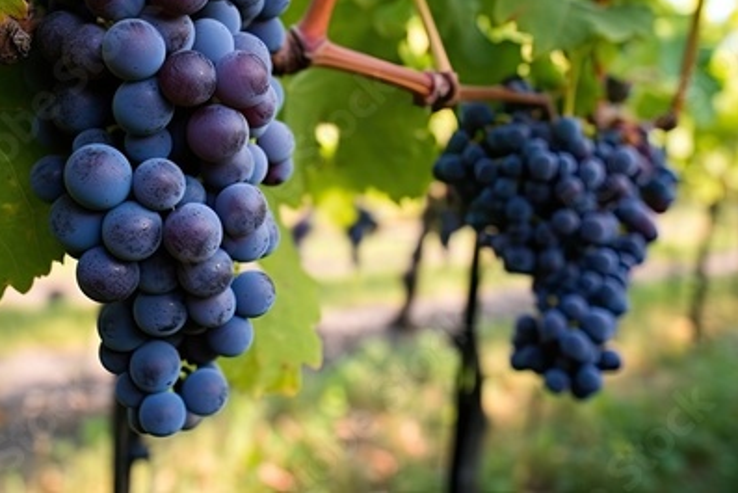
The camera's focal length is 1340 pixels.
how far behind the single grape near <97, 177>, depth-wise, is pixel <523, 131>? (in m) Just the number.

0.16

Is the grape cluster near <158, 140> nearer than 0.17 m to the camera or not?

No.

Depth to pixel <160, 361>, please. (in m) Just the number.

0.32

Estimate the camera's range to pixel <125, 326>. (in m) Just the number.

0.33

